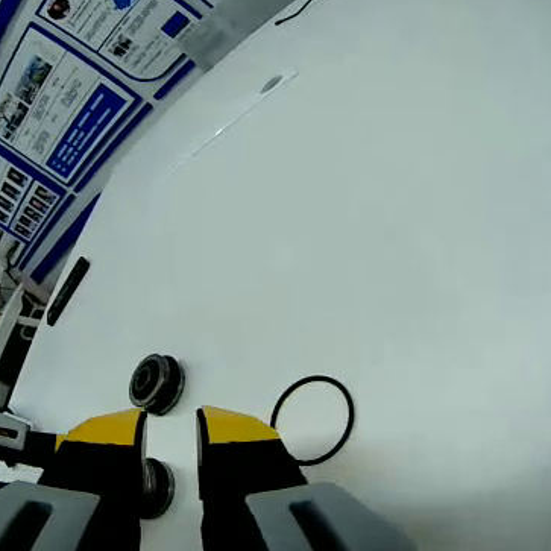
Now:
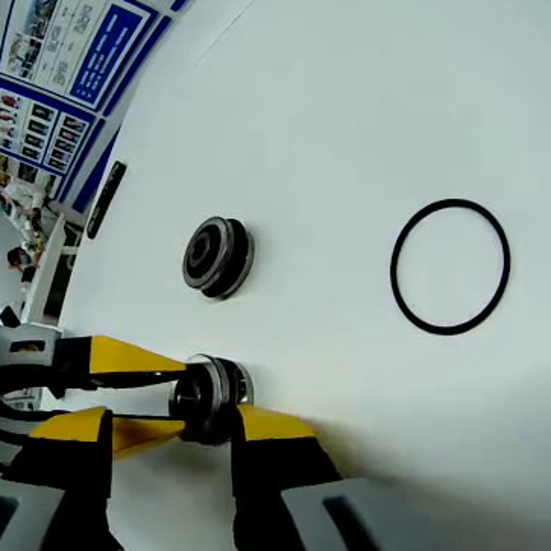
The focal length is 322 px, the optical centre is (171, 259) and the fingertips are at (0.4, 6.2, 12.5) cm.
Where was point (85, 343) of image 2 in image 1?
[51, 438]
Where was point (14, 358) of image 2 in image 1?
out of view
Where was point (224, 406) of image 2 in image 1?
[152, 493]
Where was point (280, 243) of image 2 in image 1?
[205, 374]
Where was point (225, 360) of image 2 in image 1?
[155, 460]
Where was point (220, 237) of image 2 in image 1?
[159, 372]
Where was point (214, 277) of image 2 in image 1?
[152, 401]
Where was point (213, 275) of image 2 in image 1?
[151, 400]
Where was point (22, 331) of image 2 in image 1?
out of view
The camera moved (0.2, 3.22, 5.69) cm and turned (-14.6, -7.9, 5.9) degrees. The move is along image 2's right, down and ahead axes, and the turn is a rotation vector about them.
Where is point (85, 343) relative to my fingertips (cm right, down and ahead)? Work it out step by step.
Match in image 1: (51, 438)
Lens distortion: too large to triangulate
Depth ≈ 15.2 cm
Right of the camera ≈ -4.3 cm
Down from the camera ≈ 4.2 cm
Offset = (right, down, depth) - fingertips = (-4.3, 4.2, 15.2) - (0.4, 6.2, 12.5) = (-4.7, -2.0, 2.7) cm
If I closed now, would that point be between the fingertips? no
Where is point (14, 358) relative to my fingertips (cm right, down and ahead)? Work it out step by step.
Match in image 1: out of view, so can't triangulate
Depth ≈ 15.5 cm
Right of the camera ≈ -8.6 cm
Down from the camera ≈ 5.4 cm
Offset = (right, down, depth) - fingertips = (-8.6, 5.4, 15.5) - (0.4, 6.2, 12.5) = (-9.0, -0.8, 3.0) cm
If I closed now, would that point be between the fingertips? no
